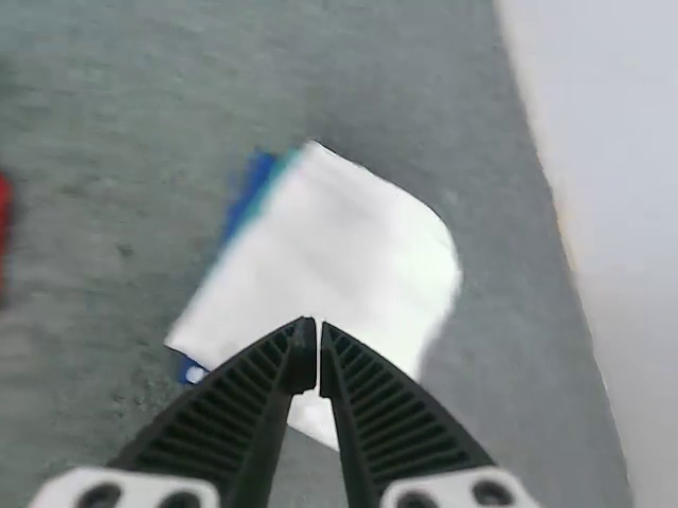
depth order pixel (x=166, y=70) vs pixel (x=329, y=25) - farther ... pixel (x=329, y=25)
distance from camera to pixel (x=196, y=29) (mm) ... 372
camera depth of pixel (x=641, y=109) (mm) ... 402
